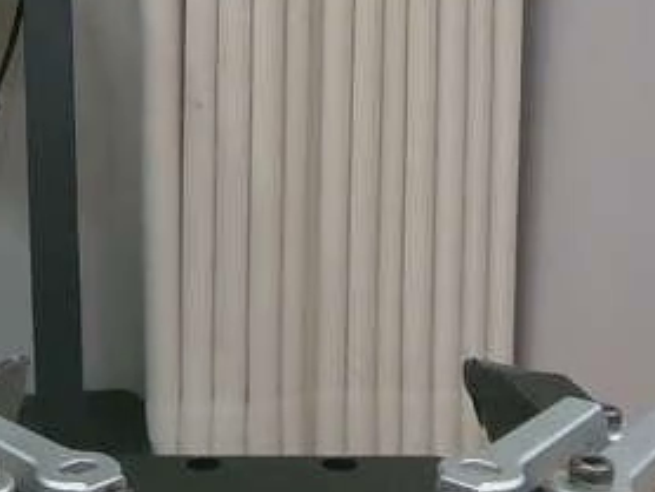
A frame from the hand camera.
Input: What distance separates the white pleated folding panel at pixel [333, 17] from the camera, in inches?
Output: 34.2 inches.
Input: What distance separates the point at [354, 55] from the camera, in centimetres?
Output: 88.2 centimetres.
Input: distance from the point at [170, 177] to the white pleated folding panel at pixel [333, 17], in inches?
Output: 8.6 inches.
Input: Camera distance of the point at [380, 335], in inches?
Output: 37.5 inches.
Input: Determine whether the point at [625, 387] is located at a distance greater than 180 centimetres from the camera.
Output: No.
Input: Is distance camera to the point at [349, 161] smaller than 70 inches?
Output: Yes.
